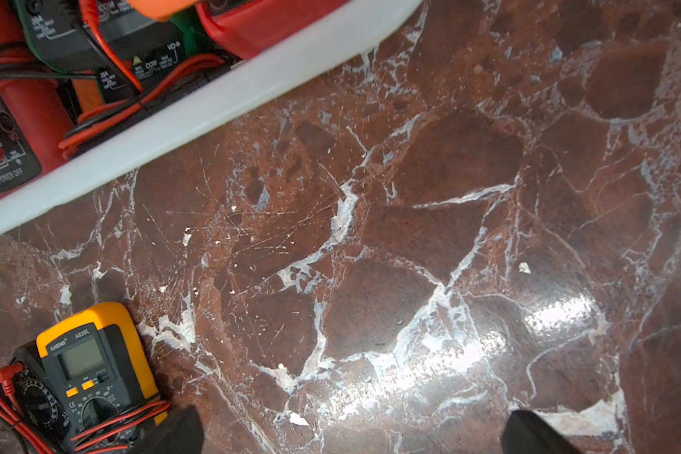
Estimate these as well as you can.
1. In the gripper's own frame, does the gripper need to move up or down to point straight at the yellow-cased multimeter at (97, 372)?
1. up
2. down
2. down
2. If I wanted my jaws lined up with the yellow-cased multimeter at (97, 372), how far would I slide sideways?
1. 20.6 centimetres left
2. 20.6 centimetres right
1. 20.6 centimetres left
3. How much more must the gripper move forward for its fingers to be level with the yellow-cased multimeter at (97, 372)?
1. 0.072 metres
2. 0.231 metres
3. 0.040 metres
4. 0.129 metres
4. 0.129 metres
